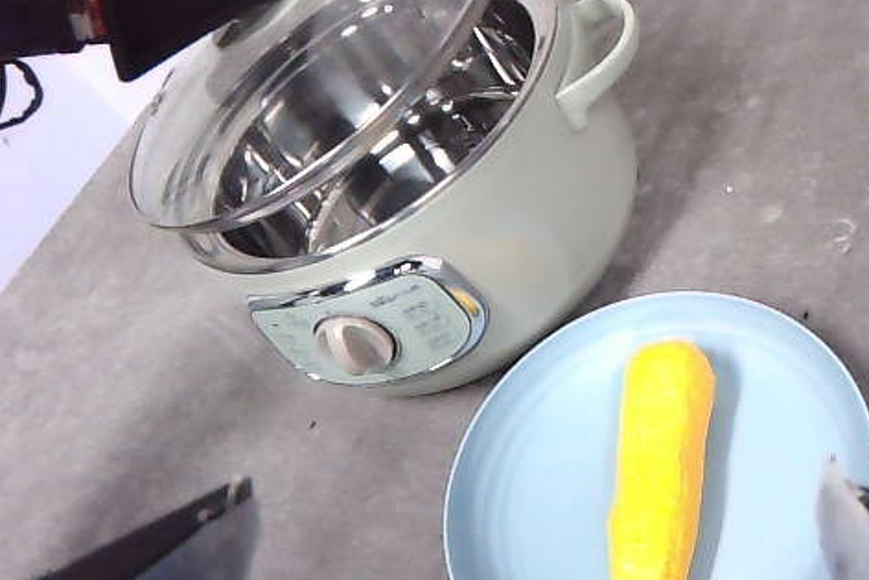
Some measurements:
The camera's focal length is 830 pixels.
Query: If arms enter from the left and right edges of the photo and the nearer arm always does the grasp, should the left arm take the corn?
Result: No.
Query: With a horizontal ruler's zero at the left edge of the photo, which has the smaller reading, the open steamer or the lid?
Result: The lid.
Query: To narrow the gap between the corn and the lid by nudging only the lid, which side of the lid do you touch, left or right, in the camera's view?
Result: Left.
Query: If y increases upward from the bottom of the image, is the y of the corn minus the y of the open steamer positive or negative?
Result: Negative.
